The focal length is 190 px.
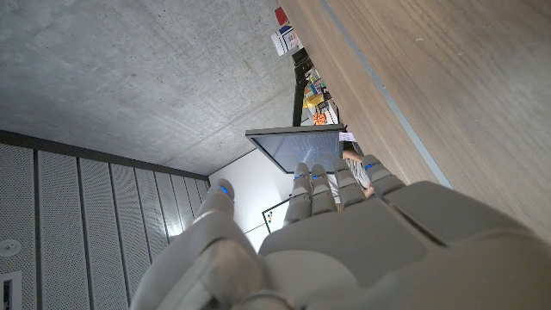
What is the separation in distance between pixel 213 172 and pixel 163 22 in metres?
1.948

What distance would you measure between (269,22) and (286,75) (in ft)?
1.553

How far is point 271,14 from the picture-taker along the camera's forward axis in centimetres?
109.7

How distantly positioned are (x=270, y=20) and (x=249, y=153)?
64.16 inches

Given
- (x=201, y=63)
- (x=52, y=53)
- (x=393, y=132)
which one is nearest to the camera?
(x=393, y=132)

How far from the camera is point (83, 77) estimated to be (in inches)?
39.12

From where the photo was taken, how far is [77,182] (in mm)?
1266

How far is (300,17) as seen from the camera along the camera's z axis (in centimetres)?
51.4

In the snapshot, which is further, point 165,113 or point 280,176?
point 280,176

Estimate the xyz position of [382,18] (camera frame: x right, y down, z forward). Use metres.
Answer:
(0.117, -0.148, 0.210)

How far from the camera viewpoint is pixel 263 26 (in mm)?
1142

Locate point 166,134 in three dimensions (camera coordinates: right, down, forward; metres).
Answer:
(-0.932, -0.233, 1.619)

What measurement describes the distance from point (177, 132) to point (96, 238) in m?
0.868

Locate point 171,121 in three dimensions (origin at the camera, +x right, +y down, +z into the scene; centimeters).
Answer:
(-83.1, -31.2, 151.5)

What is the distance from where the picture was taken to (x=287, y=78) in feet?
5.325

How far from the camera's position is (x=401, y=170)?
334 mm

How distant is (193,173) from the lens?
2422 millimetres

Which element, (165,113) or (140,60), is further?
(165,113)

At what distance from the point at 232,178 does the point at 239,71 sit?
1.485 meters

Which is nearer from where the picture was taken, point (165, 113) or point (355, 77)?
point (355, 77)

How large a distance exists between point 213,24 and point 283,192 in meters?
1.747

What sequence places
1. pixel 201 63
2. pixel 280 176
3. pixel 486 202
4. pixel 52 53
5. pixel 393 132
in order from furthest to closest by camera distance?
pixel 280 176
pixel 201 63
pixel 52 53
pixel 393 132
pixel 486 202

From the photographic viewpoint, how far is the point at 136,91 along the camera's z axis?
46.31 inches
